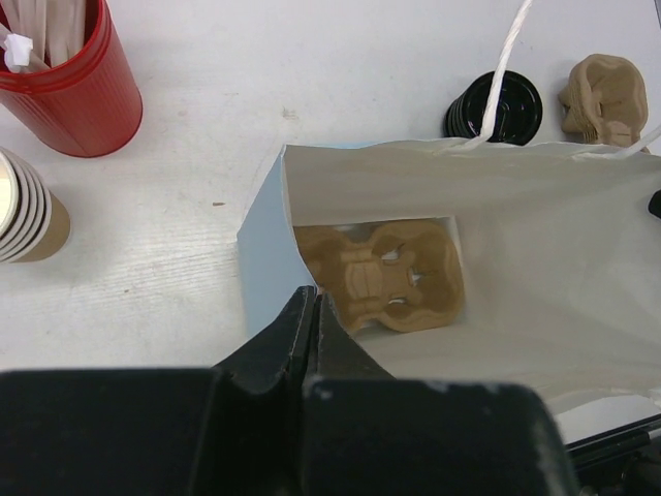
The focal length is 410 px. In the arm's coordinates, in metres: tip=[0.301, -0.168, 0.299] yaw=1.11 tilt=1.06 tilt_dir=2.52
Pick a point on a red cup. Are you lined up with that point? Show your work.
Red cup: pixel (81, 105)
Going straight down, the gripper lands at: (250, 309)
Error right in the picture ≈ -0.141 m
Error up in the picture ≈ 0.148 m
Picture right, in the arm's axes = (cos(yaw), sin(yaw)) = (cos(1.11), sin(1.11)) = (0.445, 0.896)
Picture up, in the arm's axes = (-sin(yaw), cos(yaw)) = (-0.896, 0.445)
Move = error right × picture right + error up × picture up = -0.141 × (0.445, 0.896) + 0.148 × (-0.896, 0.445) = (-0.195, -0.060) m
New position = tip + move = (0.301, -0.168) + (-0.195, -0.060) = (0.106, -0.228) m
Distance to move = √((-0.195)² + (-0.060)²) = 0.204 m
Lined up (within 0.02 m)? 0.204 ≥ 0.02, so no
